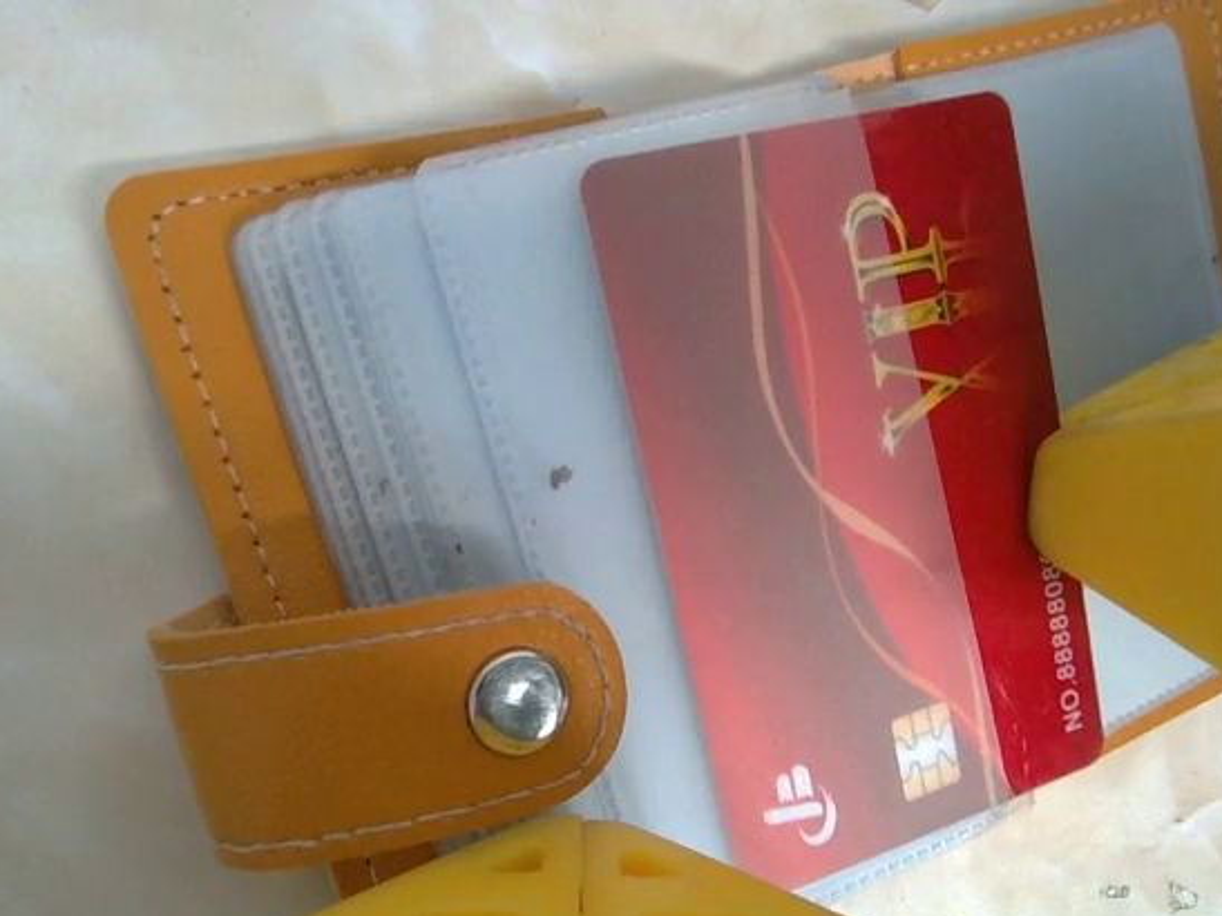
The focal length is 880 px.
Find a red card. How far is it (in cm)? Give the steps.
Position in the image: (829, 336)
Endpoints: (791, 129), (920, 837)
Size in pixels = sqrt((920 - 791)^2 + (837 - 129)^2) = 720 px
Actual size ≈ 8.5 cm
Distance = focal length * actual size / size in pixels = 880 * 8.5 / 720 = 10.4 cm
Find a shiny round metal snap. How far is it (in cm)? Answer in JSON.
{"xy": [517, 691], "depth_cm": 7.9}
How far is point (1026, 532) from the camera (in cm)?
11.0
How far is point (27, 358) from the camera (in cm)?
8.6
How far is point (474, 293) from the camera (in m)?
0.090
